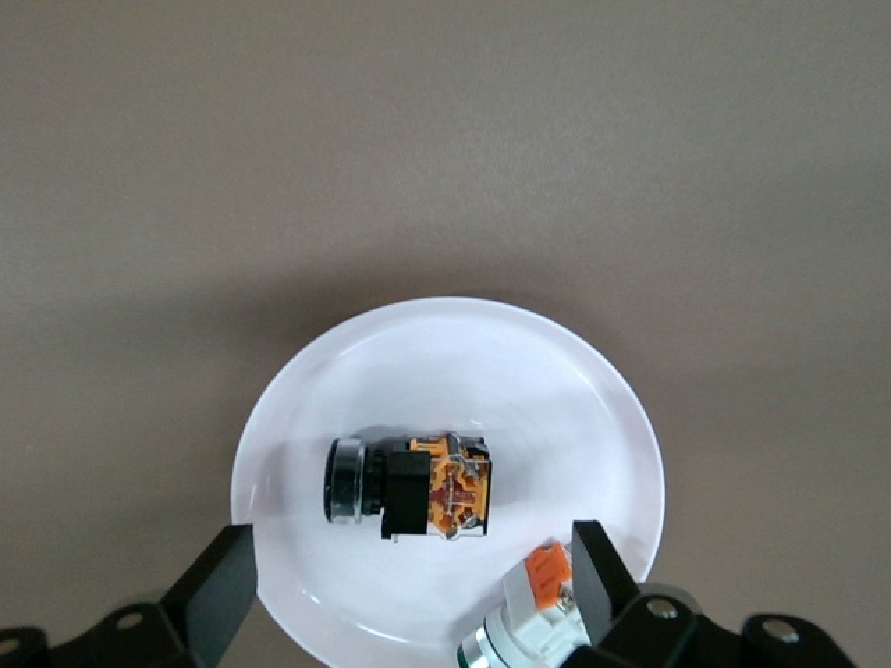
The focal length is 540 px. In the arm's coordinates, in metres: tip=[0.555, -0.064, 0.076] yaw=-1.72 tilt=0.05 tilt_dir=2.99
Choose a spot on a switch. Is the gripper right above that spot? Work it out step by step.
Switch: pixel (412, 486)
Spot straight below the gripper: (420, 459)
Offset right in the image ≈ -0.004 m
Offset up in the image ≈ -0.010 m
Image right, in the arm's axes = (cos(yaw), sin(yaw)) = (cos(-1.72), sin(-1.72)) = (-0.149, -0.989)
Image up, in the arm's axes = (-sin(yaw), cos(yaw)) = (0.989, -0.149)
Move = offset right · image right + offset up · image up = -0.004 · (-0.149, -0.989) + (-0.010) · (0.989, -0.149) = (-0.009, 0.005) m
Target = tip + move = (0.555, -0.064) + (-0.009, 0.005) = (0.546, -0.059) m
Distance to move = √((-0.009)² + 0.005²) = 0.010 m
Lined up (within 0.02 m)? 0.010 < 0.02, so yes
